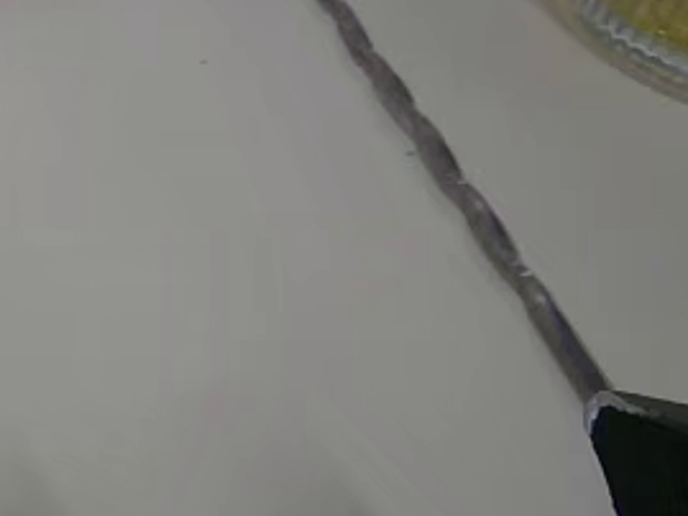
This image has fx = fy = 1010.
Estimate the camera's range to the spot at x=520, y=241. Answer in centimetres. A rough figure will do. Approx. 20 cm
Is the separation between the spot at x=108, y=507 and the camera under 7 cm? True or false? False
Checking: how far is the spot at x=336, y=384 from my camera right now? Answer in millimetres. Approx. 159 mm
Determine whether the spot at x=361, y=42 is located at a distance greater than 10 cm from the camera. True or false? True
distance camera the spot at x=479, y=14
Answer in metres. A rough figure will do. Approx. 0.27 m
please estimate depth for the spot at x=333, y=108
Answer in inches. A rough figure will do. Approx. 9 in
